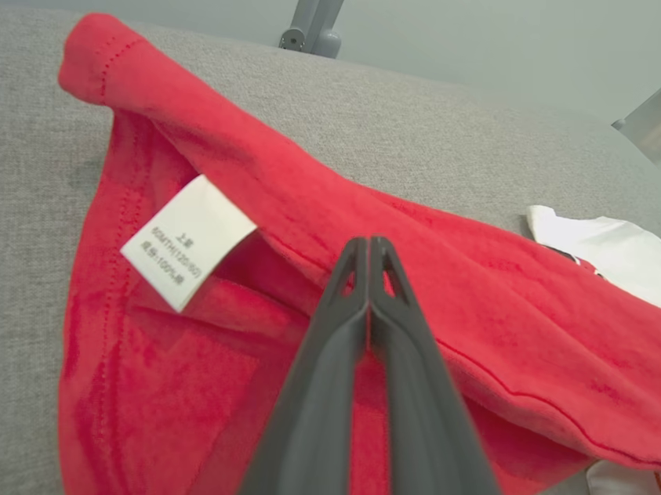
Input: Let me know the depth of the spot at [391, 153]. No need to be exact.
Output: 0.24 m
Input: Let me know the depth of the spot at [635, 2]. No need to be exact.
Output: 0.63 m
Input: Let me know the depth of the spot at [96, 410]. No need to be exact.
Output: 0.12 m
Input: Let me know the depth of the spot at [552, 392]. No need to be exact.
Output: 0.13 m
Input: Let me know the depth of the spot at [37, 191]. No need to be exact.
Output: 0.14 m
